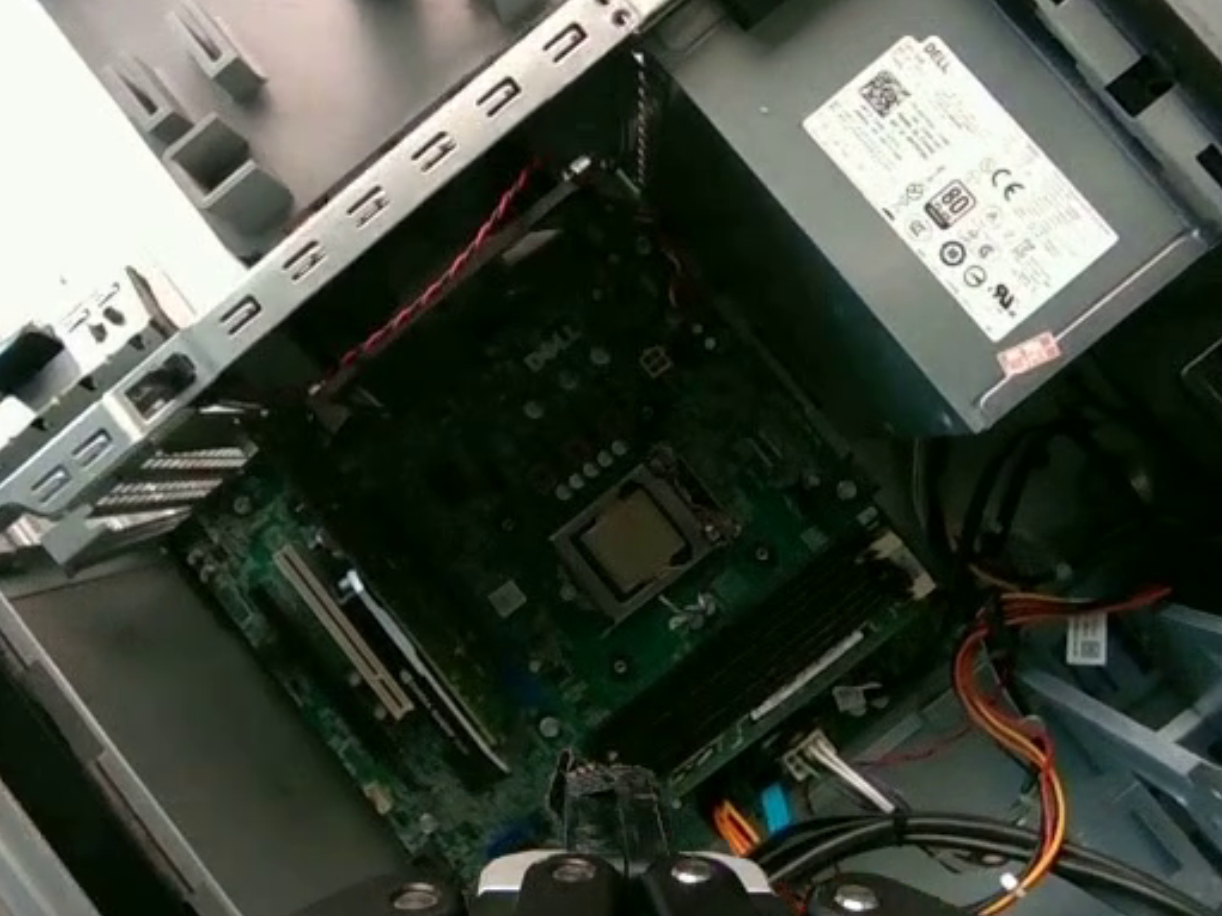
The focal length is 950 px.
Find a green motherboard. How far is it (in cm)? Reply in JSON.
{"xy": [570, 527], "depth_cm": 39.3}
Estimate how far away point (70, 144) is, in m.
0.44
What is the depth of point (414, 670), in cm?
32.9
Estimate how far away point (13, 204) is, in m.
0.44
